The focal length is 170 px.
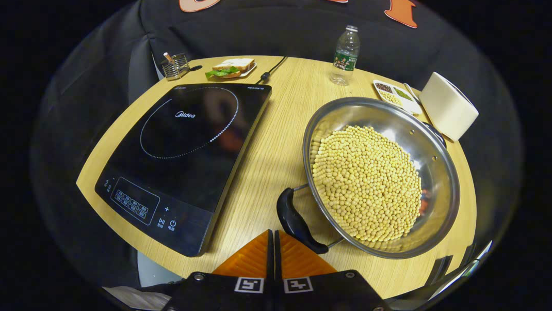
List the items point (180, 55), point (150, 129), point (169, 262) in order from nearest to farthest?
point (169, 262) → point (150, 129) → point (180, 55)

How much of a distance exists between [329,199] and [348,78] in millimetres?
381

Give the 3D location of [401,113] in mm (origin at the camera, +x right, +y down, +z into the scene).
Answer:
(222, -86, 222)

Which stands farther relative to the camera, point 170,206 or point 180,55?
point 180,55

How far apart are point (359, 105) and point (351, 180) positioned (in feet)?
0.473

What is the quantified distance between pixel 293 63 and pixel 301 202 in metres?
0.531

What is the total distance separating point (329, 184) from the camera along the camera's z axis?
0.701 ft

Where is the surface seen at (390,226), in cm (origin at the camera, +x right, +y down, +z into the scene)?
(16.4, 11.1, 17.2)

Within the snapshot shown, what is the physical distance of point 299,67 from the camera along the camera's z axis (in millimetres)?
479

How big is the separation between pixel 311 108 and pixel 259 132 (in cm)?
13.3

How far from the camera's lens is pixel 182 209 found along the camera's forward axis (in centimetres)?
15.3

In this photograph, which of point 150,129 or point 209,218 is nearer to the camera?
point 209,218

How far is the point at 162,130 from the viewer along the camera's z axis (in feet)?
0.724

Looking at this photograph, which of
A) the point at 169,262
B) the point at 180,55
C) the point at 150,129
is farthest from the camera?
the point at 180,55

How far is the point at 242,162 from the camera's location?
25.0 centimetres

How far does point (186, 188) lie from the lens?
169 millimetres

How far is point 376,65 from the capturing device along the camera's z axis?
48.8cm

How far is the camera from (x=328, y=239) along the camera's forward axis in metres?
0.178

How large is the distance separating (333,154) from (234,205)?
0.166 m

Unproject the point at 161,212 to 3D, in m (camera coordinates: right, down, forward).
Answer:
(-0.132, 0.074, 0.147)

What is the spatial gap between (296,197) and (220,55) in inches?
30.92

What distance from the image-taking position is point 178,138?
0.693ft

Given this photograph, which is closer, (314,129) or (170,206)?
(170,206)
